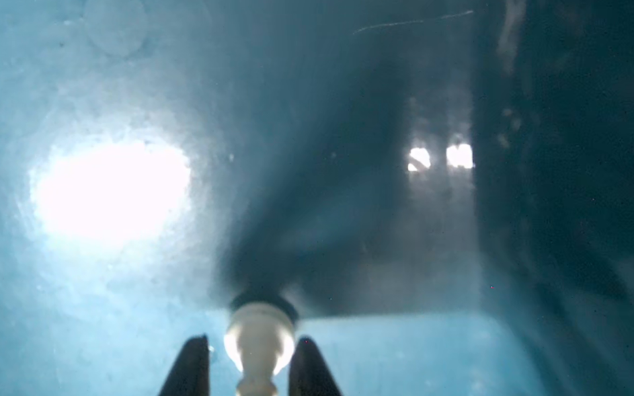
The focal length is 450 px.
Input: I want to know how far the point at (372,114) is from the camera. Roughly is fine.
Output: I'd estimate 84 millimeters.
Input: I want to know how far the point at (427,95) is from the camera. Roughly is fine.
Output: I'd estimate 82 millimeters.
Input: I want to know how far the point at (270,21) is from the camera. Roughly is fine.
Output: I'd estimate 73 millimeters.
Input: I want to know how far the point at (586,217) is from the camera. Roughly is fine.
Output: I'd estimate 77 millimeters.
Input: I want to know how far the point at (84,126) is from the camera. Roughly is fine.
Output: I'd estimate 82 millimeters.
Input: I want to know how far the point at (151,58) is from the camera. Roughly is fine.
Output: I'd estimate 76 millimeters.
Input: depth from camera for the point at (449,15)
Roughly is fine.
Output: Approximately 74 millimeters.
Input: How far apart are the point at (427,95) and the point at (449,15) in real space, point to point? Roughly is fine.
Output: My estimate is 14 millimeters.
